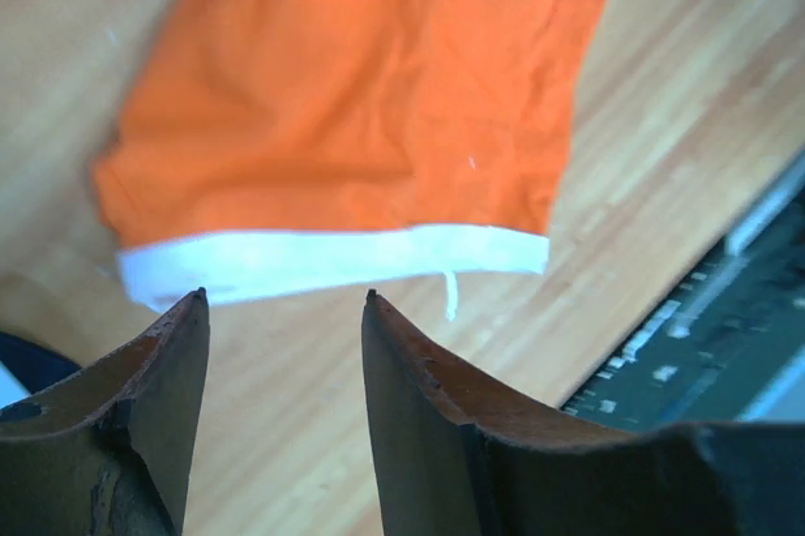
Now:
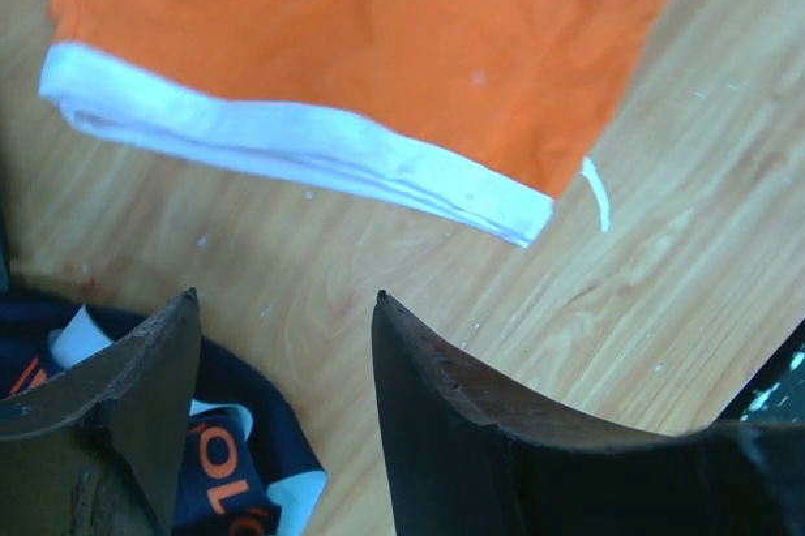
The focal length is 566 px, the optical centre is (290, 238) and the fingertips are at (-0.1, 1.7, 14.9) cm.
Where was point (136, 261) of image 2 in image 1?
[23, 278]
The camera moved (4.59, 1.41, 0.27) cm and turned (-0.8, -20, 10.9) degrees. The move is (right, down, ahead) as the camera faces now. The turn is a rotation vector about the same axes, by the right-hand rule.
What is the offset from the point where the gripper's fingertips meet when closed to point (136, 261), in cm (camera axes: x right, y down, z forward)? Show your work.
Same point in image 1: (23, 278)
Lens distortion: small
With the camera's turn undone = (23, 278) rotated by (0.8, 20, -10.9) degrees = (247, 294)
Disparity in x = 247 − 136 = 111 px
Pixels from centre = 247 − 290 = -43 px
Depth = (focal length × move right − pixels from centre × move ahead) ÷ disparity = (566 × 4.59 − (-43) × 0.27) ÷ 111 = (2597.94 − (-11.61)) ÷ 111 = 2609.55 ÷ 111 = 23.5 cm
Right of the camera = (x − centre x) × depth ÷ focal length = (136 − 290) × 23.5 ÷ 566 = -6.4 cm
Down from the camera = (y − centre y) × depth ÷ focal length = (261 − 238) × 23.5 ÷ 566 = 1.0 cm
From the fingertips = (right, down, depth) − fingertips = (-6.4, 1.0, 23.5) − (-0.1, 1.7, 14.9) = (-6.3, -0.7, 8.6) cm
Would closing now pinch that exact spot? no
